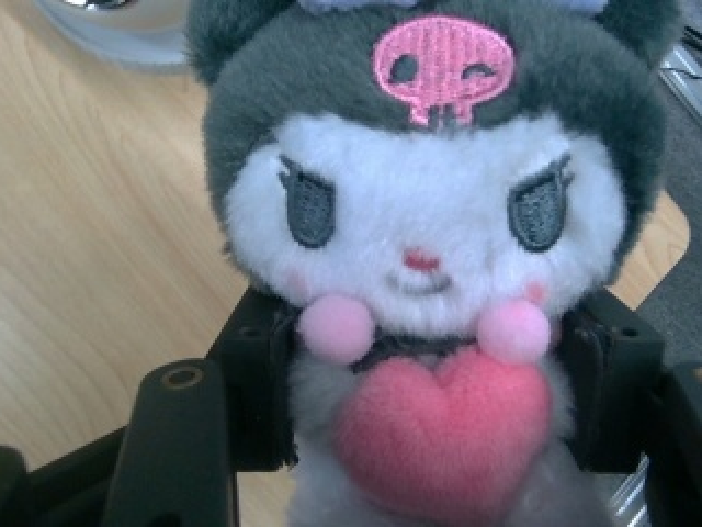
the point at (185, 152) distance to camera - 12.2 in
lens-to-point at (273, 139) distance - 2.8 in
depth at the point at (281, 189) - 2.8 in
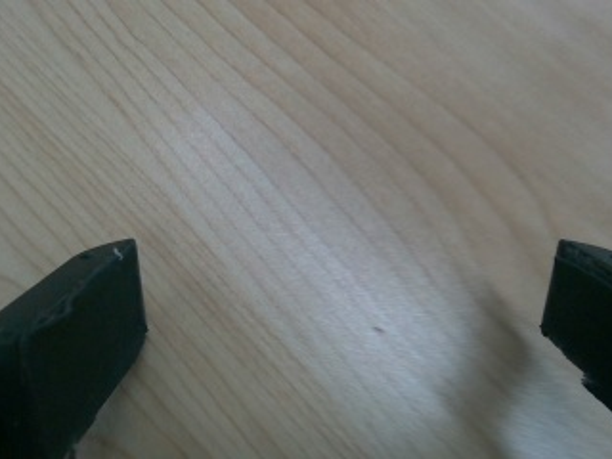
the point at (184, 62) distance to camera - 5.3 in
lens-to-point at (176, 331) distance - 3.9 in
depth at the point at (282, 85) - 5.2 in
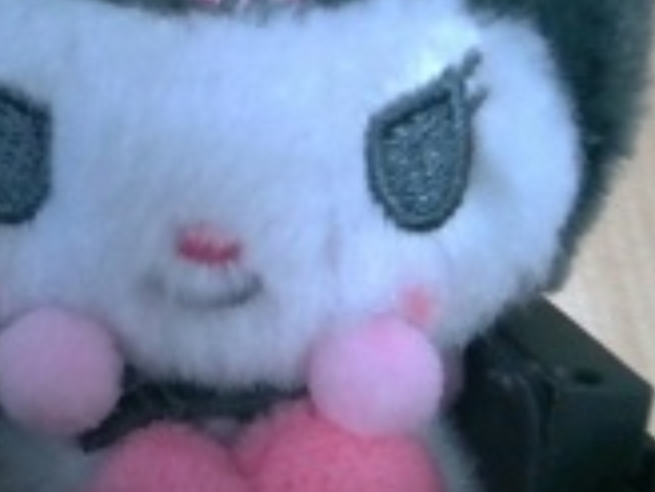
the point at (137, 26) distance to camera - 2.6 in
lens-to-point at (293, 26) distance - 2.7 in
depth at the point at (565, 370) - 3.1 in
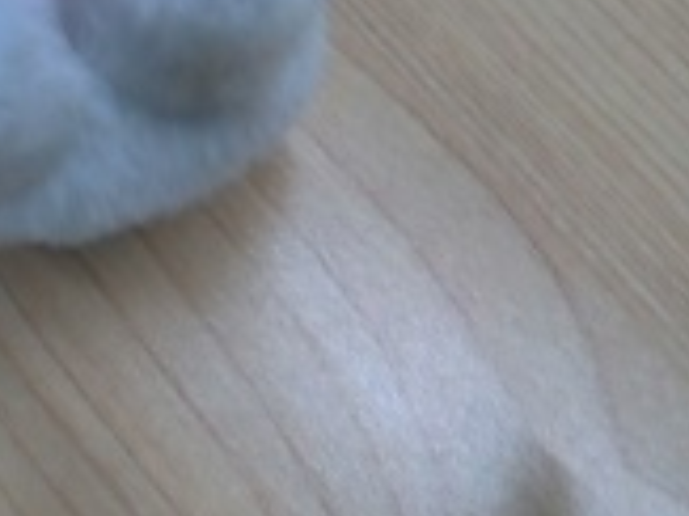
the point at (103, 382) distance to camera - 4.6 in
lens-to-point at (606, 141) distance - 5.5 in
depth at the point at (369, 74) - 5.4 in
